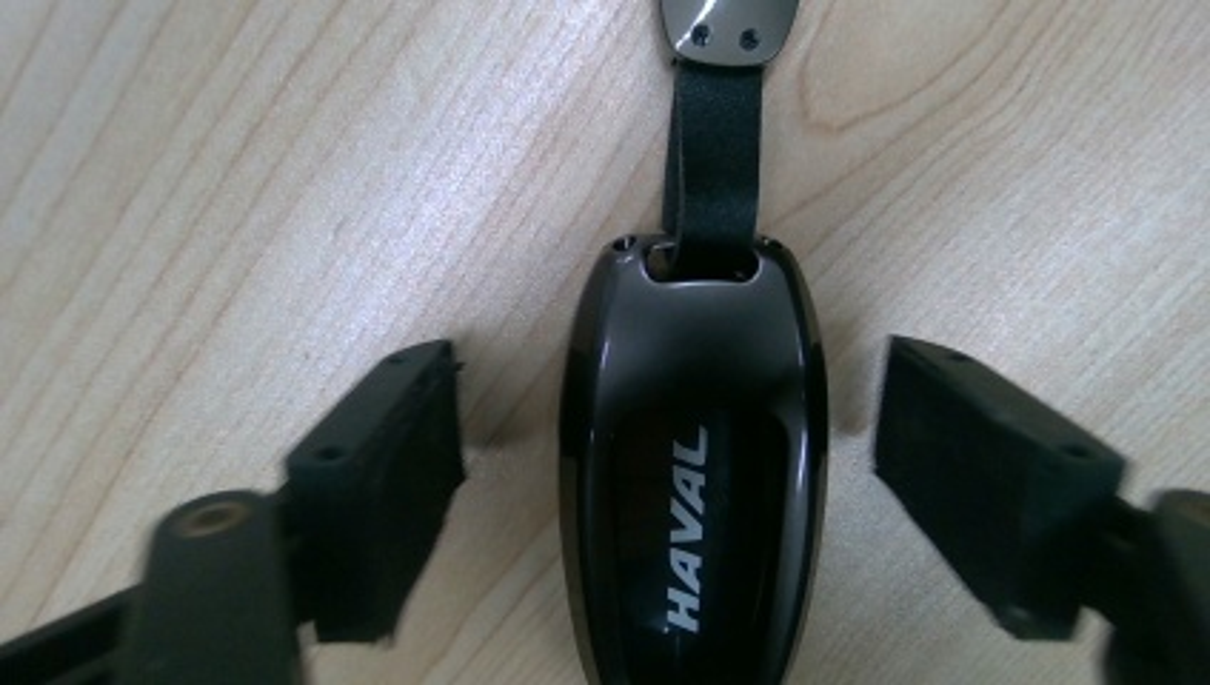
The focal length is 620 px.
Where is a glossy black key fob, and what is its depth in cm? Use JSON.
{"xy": [694, 386], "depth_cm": 7.8}
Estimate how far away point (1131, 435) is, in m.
0.108
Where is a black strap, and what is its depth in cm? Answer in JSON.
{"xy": [712, 178], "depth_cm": 9.0}
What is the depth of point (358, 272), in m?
0.102
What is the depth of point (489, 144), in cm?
9.8
